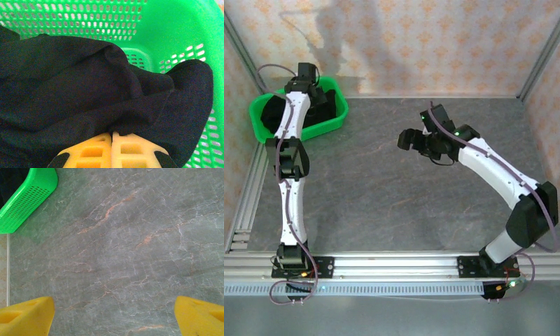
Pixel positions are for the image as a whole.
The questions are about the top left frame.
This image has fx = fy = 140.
(1) What's the camera depth reading for the spot at [107, 146]? In cm, please. Digits only.
Solution: 6.8
(2) Please report the distance between the lens and the spot at [16, 30]. In cm, please. Digits only.
Solution: 16.7
(3) Which is farther away in this picture, the spot at [193, 90] or the spot at [196, 17]?
Solution: spot at [196, 17]
(4) Who's farther from the camera here, the spot at [184, 29] or the spot at [94, 147]?
Solution: spot at [184, 29]
(5) What's the camera depth reading for the spot at [174, 54]? In cm, please. Digits only.
Solution: 16.8
